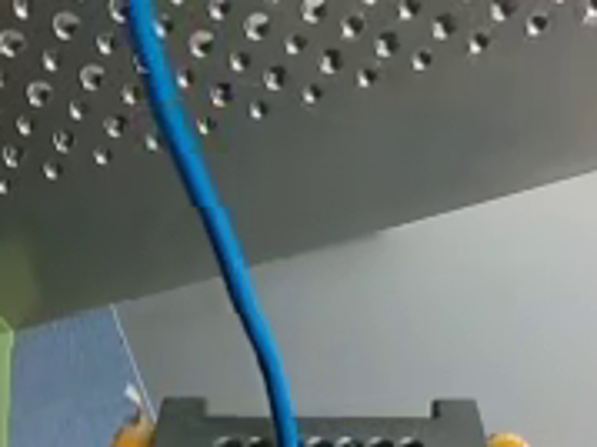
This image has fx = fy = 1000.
### Where along the depth axis is the surface at (561, 25), counting from the camera?
(A) 55.9cm
(B) 34.3cm
B

### Where along the depth axis is the surface at (221, 141), counting from the camera?
(A) 23.1cm
(B) 36.4cm
(C) 90.2cm
(D) 57.3cm
B

### Where along the depth axis is the surface at (508, 305), counting from the camera?
(A) 146.4cm
(B) 643.3cm
(C) 306.9cm
(D) 69.8cm
D

### Where along the depth axis is the surface at (391, 151), counting from the camera?
(A) 18.7cm
(B) 37.0cm
(C) 9.5cm
B

